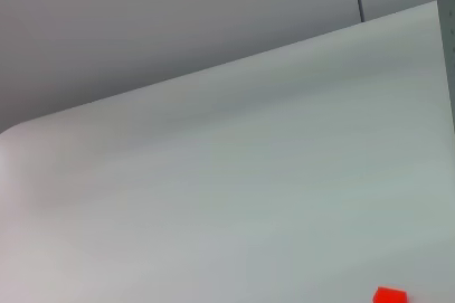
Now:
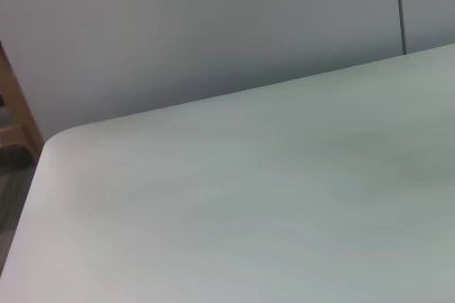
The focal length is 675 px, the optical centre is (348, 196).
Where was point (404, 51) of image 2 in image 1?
[362, 19]
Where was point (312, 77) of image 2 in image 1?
[268, 53]
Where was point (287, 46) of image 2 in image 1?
[240, 22]
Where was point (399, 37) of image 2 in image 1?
[356, 5]
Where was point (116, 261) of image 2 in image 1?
[73, 259]
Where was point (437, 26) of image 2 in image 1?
out of view
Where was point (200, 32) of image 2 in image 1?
[147, 13]
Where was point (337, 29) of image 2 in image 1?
[290, 1]
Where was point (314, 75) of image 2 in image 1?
[270, 50]
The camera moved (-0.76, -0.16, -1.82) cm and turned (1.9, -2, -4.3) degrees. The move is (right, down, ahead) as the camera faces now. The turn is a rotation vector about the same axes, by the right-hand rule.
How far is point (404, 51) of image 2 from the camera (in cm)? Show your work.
In image 1: (362, 19)
Lens distortion: small
Without the rotation = (362, 19) rotated by (-1.9, 2, 4.3) degrees = (398, 45)
Parallax in x = 398 - 404 = -6 px, too small to triangulate
Depth by eye ~ 72.7 cm
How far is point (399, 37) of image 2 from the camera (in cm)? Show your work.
In image 1: (356, 5)
Lens distortion: small
Without the rotation = (356, 5) rotated by (-1.9, 2, 4.3) degrees = (393, 31)
Parallax in x = 393 - 399 = -6 px, too small to triangulate
Depth by eye ~ 71.8 cm
